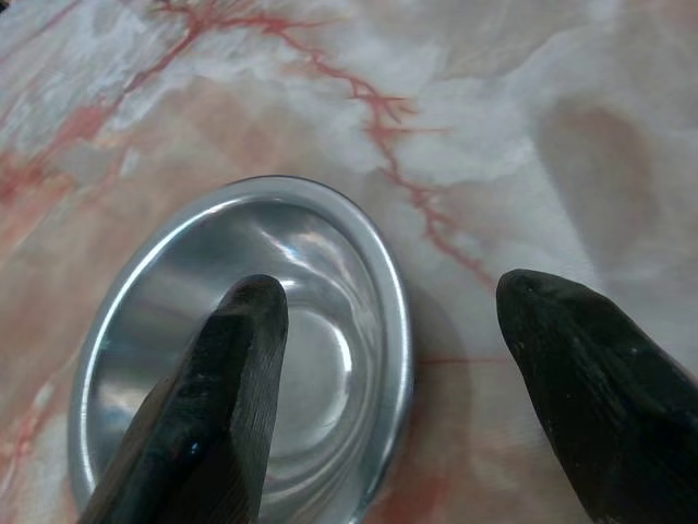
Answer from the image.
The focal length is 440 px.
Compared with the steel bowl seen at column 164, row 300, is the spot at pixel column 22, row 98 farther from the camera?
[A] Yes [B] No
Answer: A
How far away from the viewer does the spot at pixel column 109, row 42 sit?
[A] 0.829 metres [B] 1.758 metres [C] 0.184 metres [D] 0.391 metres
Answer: D
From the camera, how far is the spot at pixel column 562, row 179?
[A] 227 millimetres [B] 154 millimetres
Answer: B
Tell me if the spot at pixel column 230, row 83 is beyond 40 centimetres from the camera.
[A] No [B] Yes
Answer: A
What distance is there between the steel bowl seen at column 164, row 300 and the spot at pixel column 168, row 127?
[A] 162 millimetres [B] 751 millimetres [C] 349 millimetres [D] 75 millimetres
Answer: A
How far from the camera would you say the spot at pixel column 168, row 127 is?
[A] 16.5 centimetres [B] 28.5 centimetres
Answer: B
